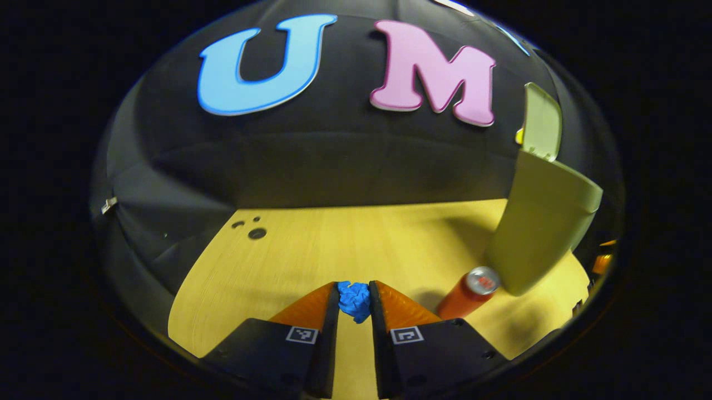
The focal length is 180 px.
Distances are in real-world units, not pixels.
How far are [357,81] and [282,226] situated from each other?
1.482ft

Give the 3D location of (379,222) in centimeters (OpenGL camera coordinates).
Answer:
(6.6, -5.4, -48.9)

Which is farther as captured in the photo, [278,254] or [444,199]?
[444,199]

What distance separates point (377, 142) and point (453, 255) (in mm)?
349

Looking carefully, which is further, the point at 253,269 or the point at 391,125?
the point at 391,125

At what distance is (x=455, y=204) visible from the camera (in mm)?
585

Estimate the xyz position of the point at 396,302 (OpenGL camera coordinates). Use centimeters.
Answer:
(2.8, -7.5, -10.2)

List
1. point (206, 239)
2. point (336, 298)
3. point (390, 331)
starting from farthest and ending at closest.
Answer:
point (206, 239) > point (336, 298) > point (390, 331)

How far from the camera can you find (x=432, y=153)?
0.410 metres

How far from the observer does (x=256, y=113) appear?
29.6cm

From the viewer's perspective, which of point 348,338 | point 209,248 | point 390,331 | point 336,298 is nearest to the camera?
point 390,331

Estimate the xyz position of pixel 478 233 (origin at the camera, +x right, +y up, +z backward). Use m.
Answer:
(0.360, -0.094, -0.427)

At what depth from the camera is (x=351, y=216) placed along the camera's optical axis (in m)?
0.514

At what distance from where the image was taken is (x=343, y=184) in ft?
1.496

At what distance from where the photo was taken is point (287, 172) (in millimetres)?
412

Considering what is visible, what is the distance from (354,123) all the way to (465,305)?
1.395 feet

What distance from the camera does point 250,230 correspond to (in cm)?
43.6

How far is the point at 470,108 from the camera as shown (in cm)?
31.3

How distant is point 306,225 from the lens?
47.1cm

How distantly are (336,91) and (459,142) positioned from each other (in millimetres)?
336

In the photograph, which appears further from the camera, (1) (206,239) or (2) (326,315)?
(1) (206,239)

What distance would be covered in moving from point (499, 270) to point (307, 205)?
53.1 centimetres

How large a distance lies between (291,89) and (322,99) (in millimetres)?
73
